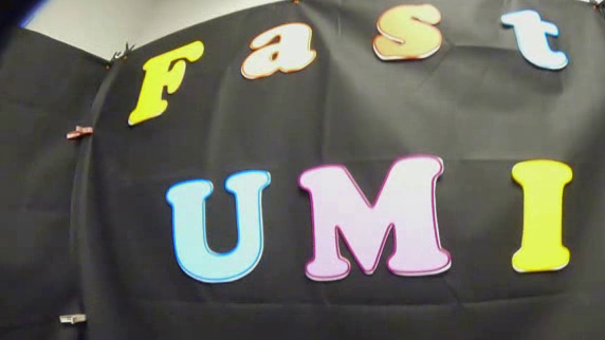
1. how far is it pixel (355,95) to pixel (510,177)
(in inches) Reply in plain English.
A straight line from pixel (355,95) to pixel (510,177) would be 19.1 inches long.
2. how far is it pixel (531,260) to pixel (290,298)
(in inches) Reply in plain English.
A straight line from pixel (531,260) to pixel (290,298) would be 24.8 inches long.
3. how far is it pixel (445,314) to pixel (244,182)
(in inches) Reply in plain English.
A straight line from pixel (445,314) to pixel (244,182) would be 25.9 inches long.
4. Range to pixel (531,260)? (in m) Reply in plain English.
From the lens, pixel (531,260) is about 0.677 meters away.
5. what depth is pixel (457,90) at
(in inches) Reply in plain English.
From the viewpoint of this photo, pixel (457,90) is 34.1 inches away.
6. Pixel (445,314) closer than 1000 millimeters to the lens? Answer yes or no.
yes
